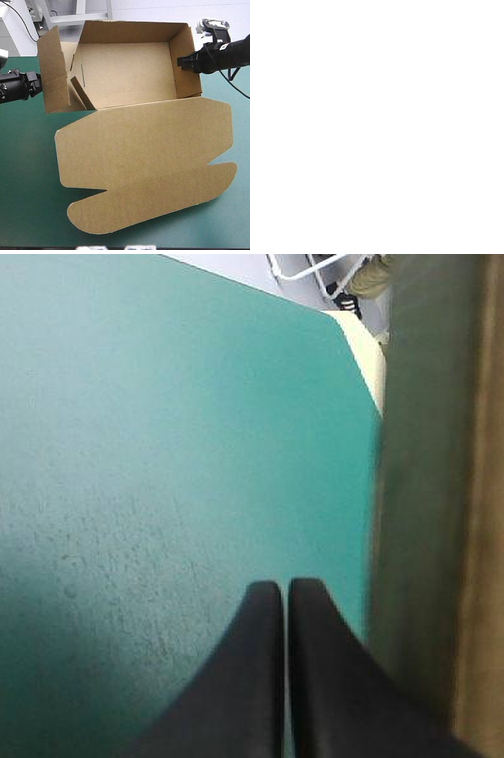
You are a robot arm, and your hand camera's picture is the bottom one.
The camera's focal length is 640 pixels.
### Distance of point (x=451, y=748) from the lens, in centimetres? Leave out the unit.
6.8

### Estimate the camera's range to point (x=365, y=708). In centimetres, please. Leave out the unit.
7.7

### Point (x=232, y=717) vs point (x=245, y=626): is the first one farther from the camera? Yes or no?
No

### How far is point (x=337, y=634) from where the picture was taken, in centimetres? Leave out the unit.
9.4

